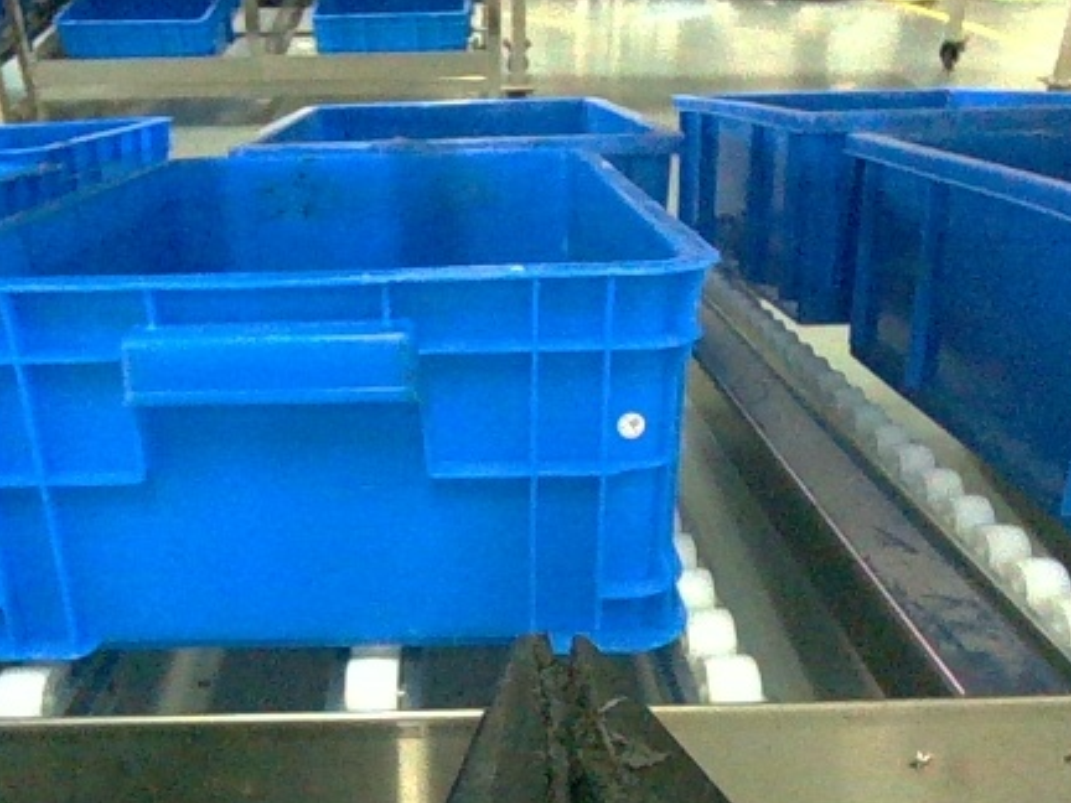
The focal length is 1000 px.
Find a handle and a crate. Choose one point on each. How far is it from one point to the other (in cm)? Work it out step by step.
Handle: at (261, 360), depth ≈ 34.8 cm
Crate: at (383, 377), depth ≈ 34.9 cm
Difference across the image ≈ 4.3 cm
Depth difference = 34.9 - 34.8 = 0.1 cm
Total distance = sqrt(difference across the image^2 + depth difference^2) = sqrt(4.3^2 + 0.1^2) = 4.3 cm
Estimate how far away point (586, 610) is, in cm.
40.3
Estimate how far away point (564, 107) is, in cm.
114.7
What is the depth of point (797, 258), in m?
0.846
